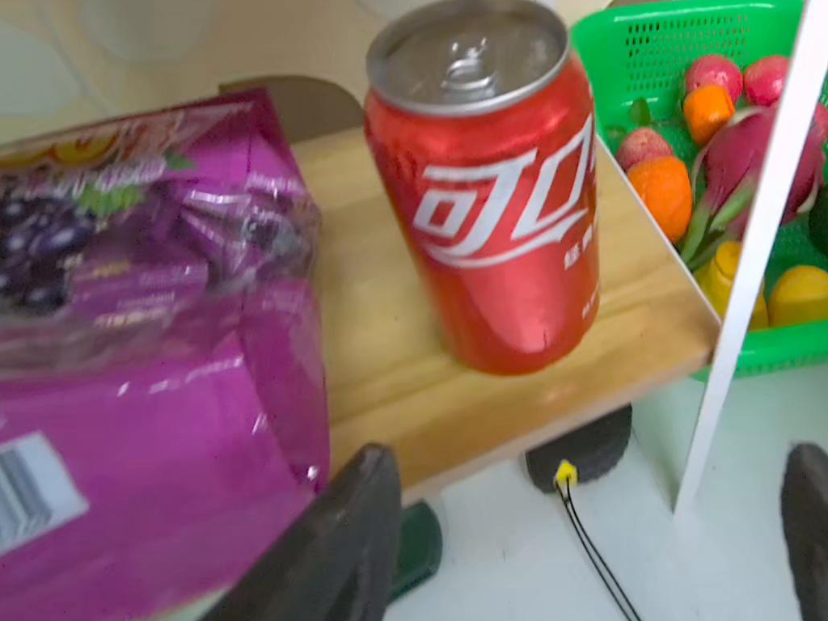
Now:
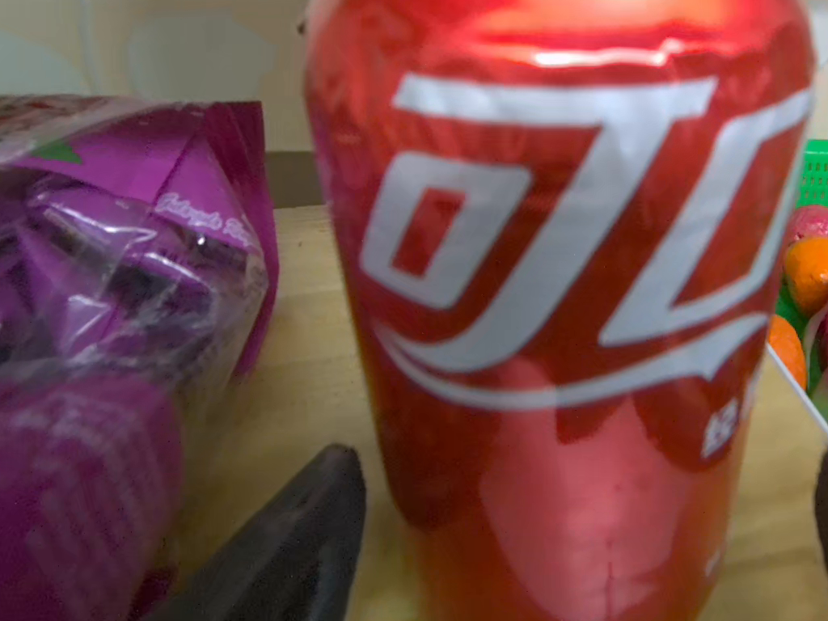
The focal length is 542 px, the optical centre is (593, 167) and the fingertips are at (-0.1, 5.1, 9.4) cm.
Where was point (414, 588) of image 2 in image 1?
[450, 341]
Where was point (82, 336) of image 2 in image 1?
[242, 263]
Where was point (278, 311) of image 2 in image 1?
[322, 220]
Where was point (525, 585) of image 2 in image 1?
[499, 335]
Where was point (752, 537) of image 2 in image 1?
[619, 298]
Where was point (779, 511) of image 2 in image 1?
[635, 284]
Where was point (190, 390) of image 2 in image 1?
[308, 277]
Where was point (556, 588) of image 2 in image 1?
[512, 333]
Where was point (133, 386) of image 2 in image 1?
[292, 281]
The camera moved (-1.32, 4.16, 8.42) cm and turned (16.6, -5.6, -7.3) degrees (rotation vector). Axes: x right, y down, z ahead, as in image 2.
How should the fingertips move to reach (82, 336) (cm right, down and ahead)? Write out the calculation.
Same point in image 1: (242, 263)
Lens distortion: small
Corrected for the turn = (242, 263) rotated by (-16.6, 5.6, 7.3) degrees = (268, 381)
Disparity in x = 268 − 82 = 186 px
Pixels from centre = 268 − 593 = -325 px
Depth = (focal length × move right − pixels from centre × move ahead) / disparity = (542 × (-1.32) − (-325) × 8.42) / 186 = (-715.44 − (-2736.5)) / 186 = 2021.06 / 186 = 10.9 cm
Right of the camera ≈ -10.3 cm
Down from the camera ≈ 3.2 cm
Offset = (right, down, depth) − fingertips = (-10.3, 3.2, 10.9) − (-0.1, 5.1, 9.4) = (-10.2, -1.9, 1.5) cm
Would the fingertips close on that exact spot? no
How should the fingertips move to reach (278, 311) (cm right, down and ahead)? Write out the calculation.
Same point in image 1: (322, 220)
Lens distortion: small
Corrected for the turn = (322, 220) rotated by (-16.6, 5.6, 7.3) degrees = (356, 348)
Disparity in x = 356 − 278 = 78 px
Pixels from centre = 356 − 593 = -237 px
Depth = (focal length × move right − pixels from centre × move ahead) / disparity = (542 × (-1.32) − (-237) × 8.42) / 78 = (-715.44 − (-1995.54)) / 78 = 1280.1 / 78 = 16.4 cm
Right of the camera ≈ -9.6 cm
Down from the camera ≈ 4.1 cm
Offset = (right, down, depth) − fingertips = (-9.6, 4.1, 16.4) − (-0.1, 5.1, 9.4) = (-9.5, -1.0, 7.0) cm
Would the fingertips close on that exact spot? no
